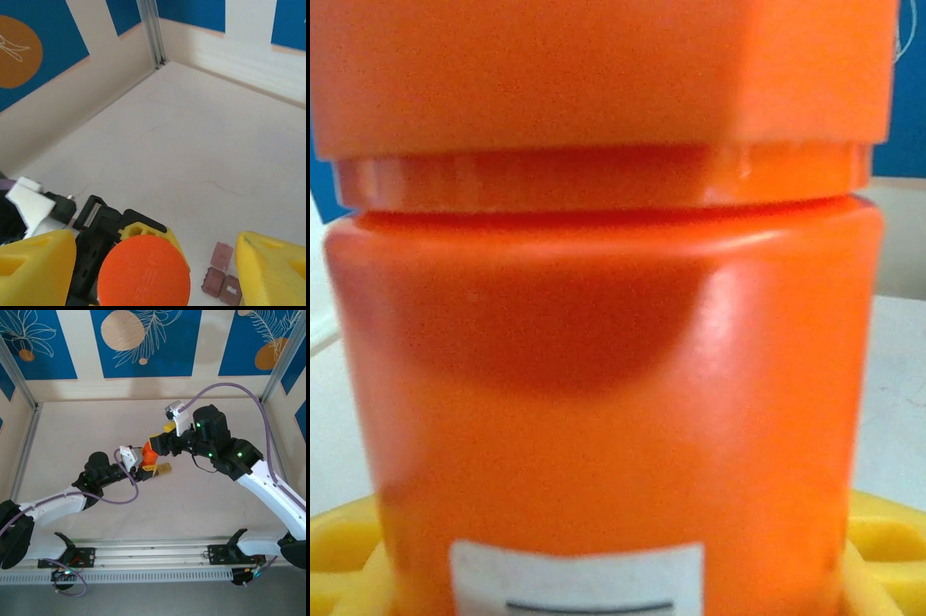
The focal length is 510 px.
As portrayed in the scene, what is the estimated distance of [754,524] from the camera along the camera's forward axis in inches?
2.04

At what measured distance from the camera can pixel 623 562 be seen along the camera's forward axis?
0.050 meters

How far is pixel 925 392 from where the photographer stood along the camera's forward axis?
44.6cm

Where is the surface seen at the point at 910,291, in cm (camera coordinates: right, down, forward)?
(36.8, -2.0, 63.7)

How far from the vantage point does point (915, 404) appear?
1.420 feet

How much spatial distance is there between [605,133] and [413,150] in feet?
0.060

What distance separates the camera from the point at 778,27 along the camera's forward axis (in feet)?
0.141

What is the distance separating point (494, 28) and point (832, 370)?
0.149 ft

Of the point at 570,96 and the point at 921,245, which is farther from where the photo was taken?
the point at 921,245

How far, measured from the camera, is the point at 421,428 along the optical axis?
51 millimetres

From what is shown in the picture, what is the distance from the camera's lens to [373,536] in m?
0.070

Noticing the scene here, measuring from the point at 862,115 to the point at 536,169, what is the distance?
3.3 centimetres

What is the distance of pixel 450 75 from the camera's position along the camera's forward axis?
0.043 meters

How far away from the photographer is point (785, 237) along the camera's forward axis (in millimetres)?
47

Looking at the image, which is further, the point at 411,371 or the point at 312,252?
the point at 312,252

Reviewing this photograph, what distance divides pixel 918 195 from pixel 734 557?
64.7 centimetres

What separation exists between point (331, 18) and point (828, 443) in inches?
2.52

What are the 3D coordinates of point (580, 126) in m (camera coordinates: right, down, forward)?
(-0.003, -0.016, 0.043)

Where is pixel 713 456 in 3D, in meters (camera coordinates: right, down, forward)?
(0.009, 0.014, 0.049)
